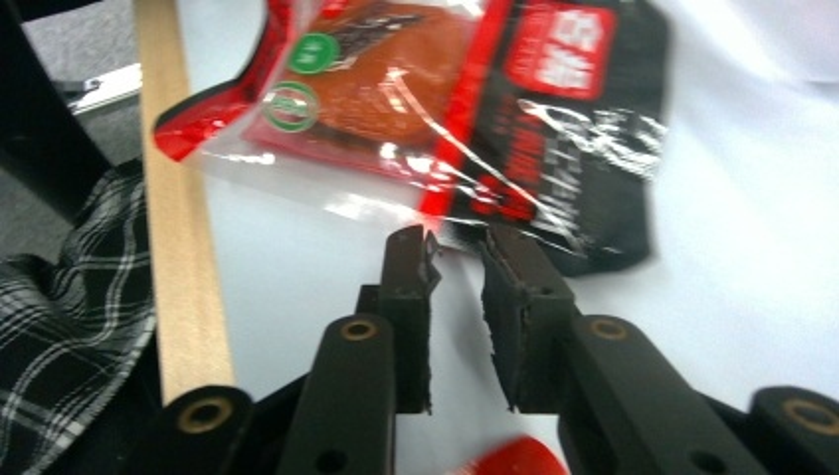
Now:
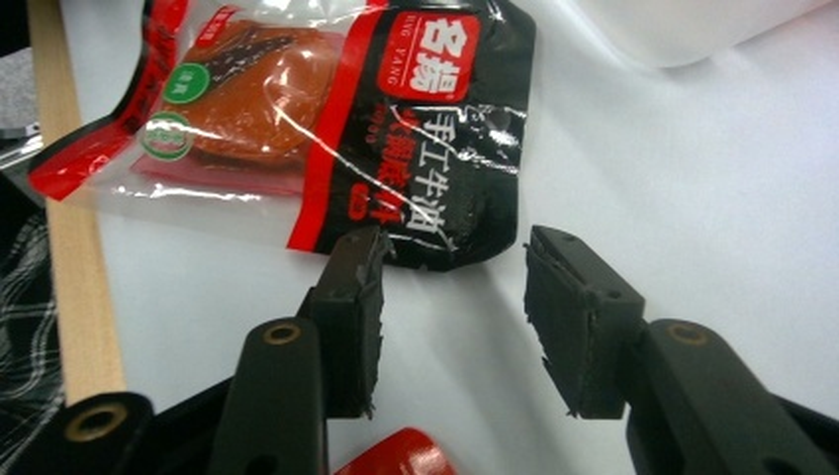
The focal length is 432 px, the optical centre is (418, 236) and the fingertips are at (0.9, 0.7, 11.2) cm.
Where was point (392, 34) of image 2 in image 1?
[521, 21]
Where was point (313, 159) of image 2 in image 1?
[438, 144]
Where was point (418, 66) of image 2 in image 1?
[548, 58]
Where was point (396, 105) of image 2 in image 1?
[524, 97]
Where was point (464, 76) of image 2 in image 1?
[595, 73]
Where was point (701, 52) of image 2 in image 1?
out of view
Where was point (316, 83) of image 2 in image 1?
[443, 66]
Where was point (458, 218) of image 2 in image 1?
[585, 223]
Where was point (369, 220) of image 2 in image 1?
[492, 214]
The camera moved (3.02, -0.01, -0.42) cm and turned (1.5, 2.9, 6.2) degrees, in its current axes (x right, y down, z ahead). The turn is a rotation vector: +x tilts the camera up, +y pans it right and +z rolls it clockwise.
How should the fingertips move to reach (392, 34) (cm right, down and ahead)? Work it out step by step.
Match in image 1: (521, 21)
Lens distortion: small
Corrected for the turn = (521, 21) rotated by (-1.5, -2.9, -6.2) degrees = (474, 28)
Parallax in x = 474 - 392 = 82 px
Pixels from centre = 474 - 418 = 56 px
Depth = (focal length * move right - pixels from centre * move ahead) / parallax = (432 * 3.02 - 56 * (-0.42)) / 82 = (1304.64 - (-23.52)) / 82 = 1328.16 / 82 = 16.2 cm
Right of the camera = (x - centre x) * depth / focal length = (392 - 418) * 16.2 / 432 = -1.0 cm
Down from the camera = (y - centre y) * depth / focal length = (34 - 236) * 16.2 / 432 = -7.6 cm
Offset = (right, down, depth) - fingertips = (-1.0, -7.6, 16.2) - (0.9, 0.7, 11.2) = (-1.9, -8.3, 5.0) cm
Between the fingers? no
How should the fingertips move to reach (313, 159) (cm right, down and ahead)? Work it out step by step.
Match in image 1: (438, 144)
Lens distortion: small
Corrected for the turn = (438, 144) rotated by (-1.5, -2.9, -6.2) degrees = (407, 155)
Parallax in x = 407 - 313 = 94 px
Pixels from centre = 407 - 418 = -11 px
Depth = (focal length * move right - pixels from centre * move ahead) / parallax = (432 * 3.02 - (-11) * (-0.42)) / 94 = (1304.64 - 4.62) / 94 = 1300.02 / 94 = 13.8 cm
Right of the camera = (x - centre x) * depth / focal length = (313 - 418) * 13.8 / 432 = -3.4 cm
Down from the camera = (y - centre y) * depth / focal length = (159 - 236) * 13.8 / 432 = -2.5 cm
Offset = (right, down, depth) - fingertips = (-3.4, -2.5, 13.8) - (0.9, 0.7, 11.2) = (-4.3, -3.2, 2.6) cm
Between the fingers? no
